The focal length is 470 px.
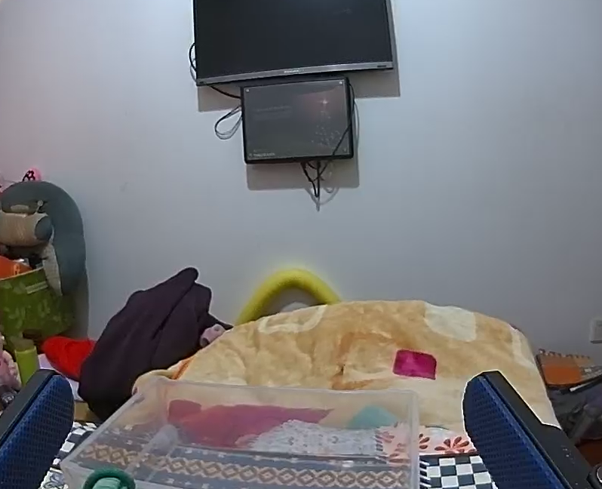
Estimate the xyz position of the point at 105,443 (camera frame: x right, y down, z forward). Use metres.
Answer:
(-0.162, 0.168, 0.344)

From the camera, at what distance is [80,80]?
5.942 ft

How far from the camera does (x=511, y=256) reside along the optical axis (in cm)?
167.0

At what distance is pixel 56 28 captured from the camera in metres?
1.790

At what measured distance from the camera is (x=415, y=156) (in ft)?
5.475

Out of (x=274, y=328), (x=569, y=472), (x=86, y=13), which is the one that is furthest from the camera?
(x=86, y=13)

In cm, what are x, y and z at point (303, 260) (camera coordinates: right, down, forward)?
(1.0, 6.2, 179.3)

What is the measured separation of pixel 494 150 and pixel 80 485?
1.686 meters

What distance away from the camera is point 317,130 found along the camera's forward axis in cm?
163.5

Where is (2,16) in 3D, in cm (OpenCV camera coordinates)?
(-150.2, -118.1, 182.3)

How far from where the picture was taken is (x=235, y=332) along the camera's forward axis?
1069 mm

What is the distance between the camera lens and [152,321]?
1.075 m

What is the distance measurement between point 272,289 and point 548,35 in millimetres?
1493

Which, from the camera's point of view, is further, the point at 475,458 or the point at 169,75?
the point at 169,75

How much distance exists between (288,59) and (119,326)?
1.104 meters

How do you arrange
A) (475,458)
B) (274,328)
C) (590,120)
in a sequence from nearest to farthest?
(475,458) → (274,328) → (590,120)

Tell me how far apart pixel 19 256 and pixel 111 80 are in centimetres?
85.8

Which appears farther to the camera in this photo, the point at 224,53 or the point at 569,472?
the point at 224,53

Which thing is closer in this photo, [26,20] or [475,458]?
[475,458]

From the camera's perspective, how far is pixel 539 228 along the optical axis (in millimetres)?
1637

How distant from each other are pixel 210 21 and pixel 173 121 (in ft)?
1.409

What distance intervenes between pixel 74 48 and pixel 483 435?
7.217 ft

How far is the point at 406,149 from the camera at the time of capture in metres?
1.671
